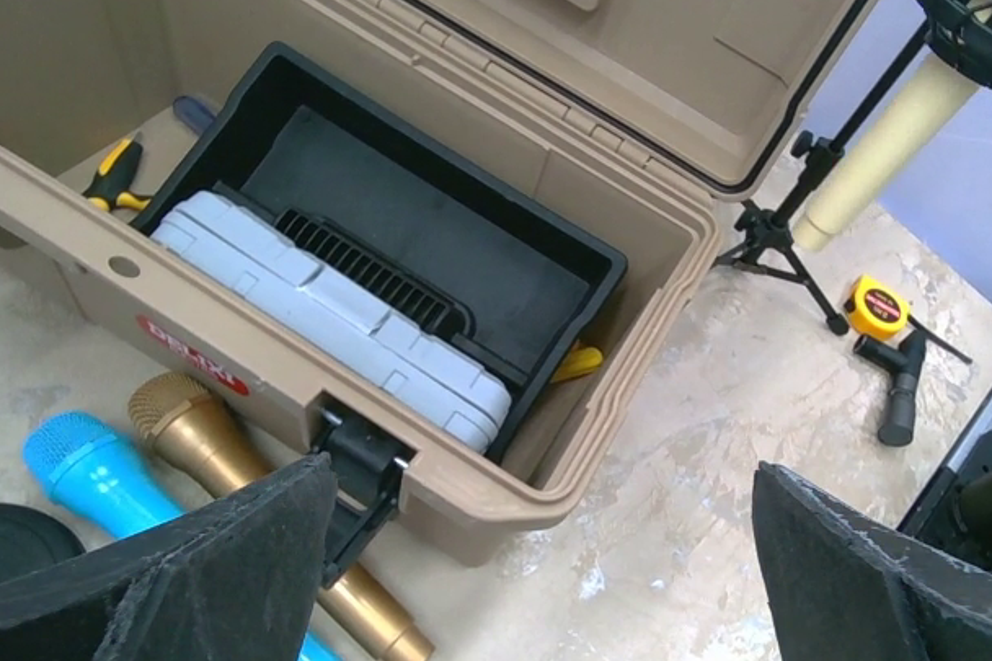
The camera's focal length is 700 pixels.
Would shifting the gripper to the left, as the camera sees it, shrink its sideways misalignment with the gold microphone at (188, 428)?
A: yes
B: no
A
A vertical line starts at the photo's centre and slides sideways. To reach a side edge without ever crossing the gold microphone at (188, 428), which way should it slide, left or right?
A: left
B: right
B
